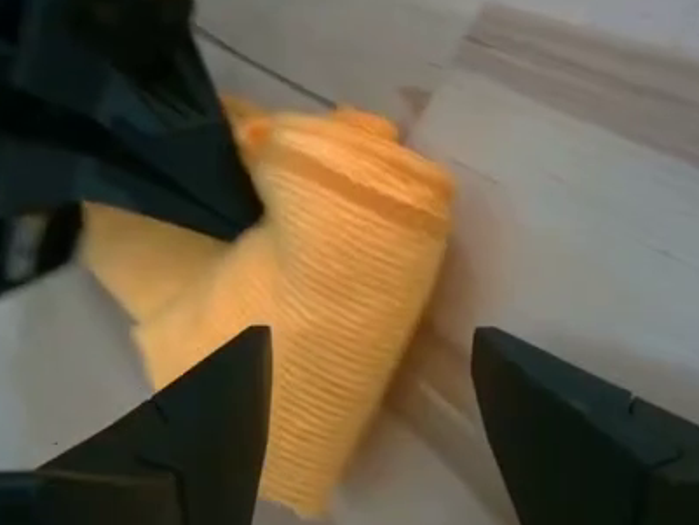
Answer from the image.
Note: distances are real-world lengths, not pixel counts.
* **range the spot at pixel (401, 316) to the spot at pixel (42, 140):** 115 millimetres.
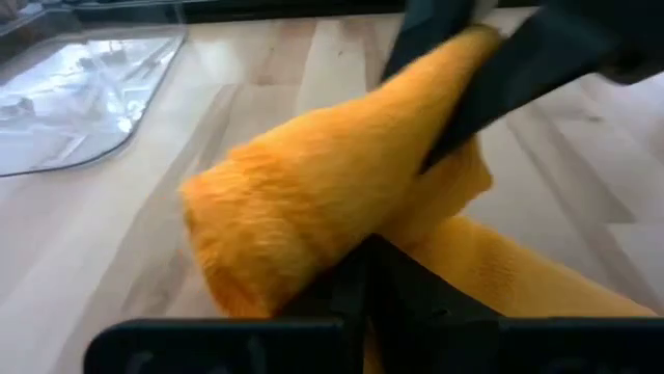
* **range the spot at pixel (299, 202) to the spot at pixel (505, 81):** 55 millimetres.
